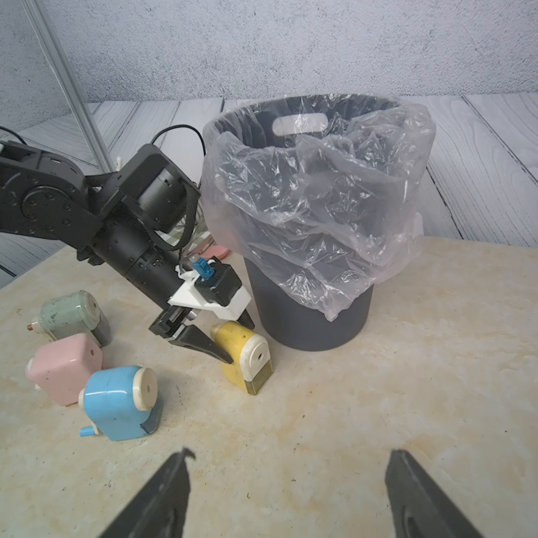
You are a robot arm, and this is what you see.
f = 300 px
The TCP must translate sideways to align with the yellow sharpener near (245, 354), by 0.06 m to the left.
The jaws are nearer to one of the blue sharpener near (118, 402) and the pink sharpener near (64, 368), namely the blue sharpener.
In camera coordinates, the yellow sharpener near (245, 354) has a depth of 0.36 m.
